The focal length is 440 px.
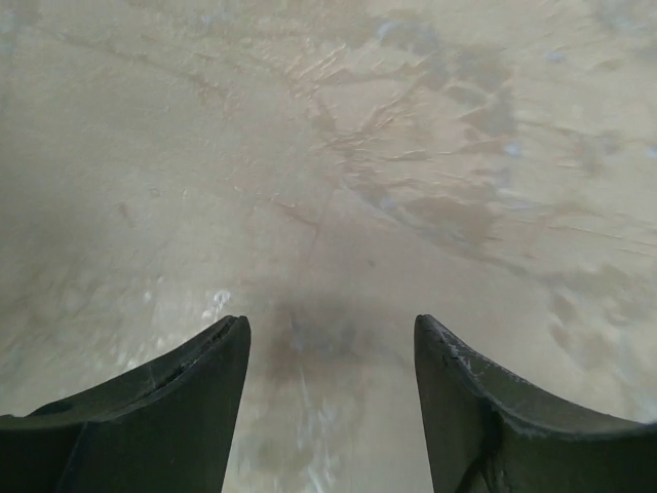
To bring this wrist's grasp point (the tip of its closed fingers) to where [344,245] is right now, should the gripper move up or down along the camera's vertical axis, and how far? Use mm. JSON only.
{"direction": "up", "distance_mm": 26}

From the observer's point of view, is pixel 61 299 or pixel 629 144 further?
pixel 629 144

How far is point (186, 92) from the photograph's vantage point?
196 mm

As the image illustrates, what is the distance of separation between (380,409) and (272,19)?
18.0 cm

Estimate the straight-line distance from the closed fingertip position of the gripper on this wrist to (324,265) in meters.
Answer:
0.047

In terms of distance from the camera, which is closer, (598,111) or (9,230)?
(9,230)

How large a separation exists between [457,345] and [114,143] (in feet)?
0.529

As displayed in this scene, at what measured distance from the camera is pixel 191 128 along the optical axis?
0.194 meters

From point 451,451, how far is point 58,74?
208 millimetres

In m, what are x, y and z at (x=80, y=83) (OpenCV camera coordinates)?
(-0.105, -0.069, 0.192)

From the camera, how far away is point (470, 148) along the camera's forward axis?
0.204 m

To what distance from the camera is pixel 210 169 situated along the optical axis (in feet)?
0.632

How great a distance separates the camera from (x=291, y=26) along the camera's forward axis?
0.204 metres

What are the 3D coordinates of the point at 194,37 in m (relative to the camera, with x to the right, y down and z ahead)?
(-0.059, -0.092, 0.199)

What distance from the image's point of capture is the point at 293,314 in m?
0.188

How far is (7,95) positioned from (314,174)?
13.0 cm

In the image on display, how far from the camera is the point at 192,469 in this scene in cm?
9.7

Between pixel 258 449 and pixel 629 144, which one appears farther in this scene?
pixel 629 144

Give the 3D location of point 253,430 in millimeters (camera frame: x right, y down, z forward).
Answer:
(-31, 75, 181)

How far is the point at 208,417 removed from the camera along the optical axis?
0.106 meters

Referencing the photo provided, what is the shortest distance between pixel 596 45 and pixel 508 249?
4.64 inches

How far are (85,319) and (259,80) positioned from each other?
0.124 m

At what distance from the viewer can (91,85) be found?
0.632 feet

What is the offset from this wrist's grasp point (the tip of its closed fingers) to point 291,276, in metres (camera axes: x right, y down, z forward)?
(-0.017, -0.012, 0.042)

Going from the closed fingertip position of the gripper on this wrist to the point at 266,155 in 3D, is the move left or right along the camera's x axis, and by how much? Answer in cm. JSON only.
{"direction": "left", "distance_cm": 2.8}
